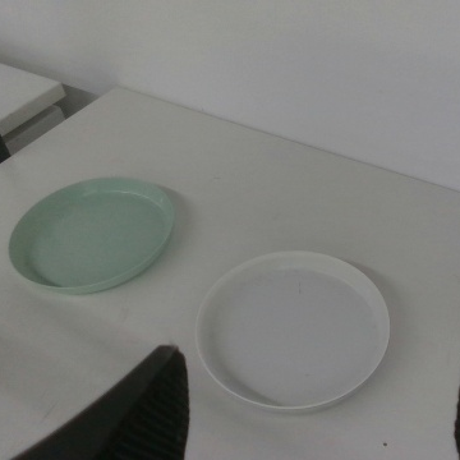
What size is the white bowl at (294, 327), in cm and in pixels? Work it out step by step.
True size ≈ 18.4 cm
Edge pixels: (196, 331), (390, 331)
Apparent size = 390 − 196 = 194 px
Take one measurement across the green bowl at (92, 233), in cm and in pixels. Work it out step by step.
True size ≈ 18.5 cm
Edge pixels: (11, 263), (173, 209)
Apparent size = √((173 − 11)² + (263 − 209)²) = 171 px
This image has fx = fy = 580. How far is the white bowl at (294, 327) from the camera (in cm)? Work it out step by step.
Distance = focal length × true size / apparent size = 580 × 18.4 / 194 = 55.0 cm
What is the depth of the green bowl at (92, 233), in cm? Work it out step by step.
Distance = focal length × true size / apparent size = 580 × 18.5 / 171 = 62.7 cm
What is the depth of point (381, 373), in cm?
52.3
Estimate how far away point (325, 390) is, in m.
0.509
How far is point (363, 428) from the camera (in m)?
0.486
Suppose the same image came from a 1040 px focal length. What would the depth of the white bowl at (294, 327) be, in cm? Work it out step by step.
Distance = focal length × true size / apparent size = 1040 × 18.4 / 194 = 98.6 cm
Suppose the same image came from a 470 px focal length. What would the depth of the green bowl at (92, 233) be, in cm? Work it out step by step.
Distance = focal length × true size / apparent size = 470 × 18.5 / 171 = 50.8 cm
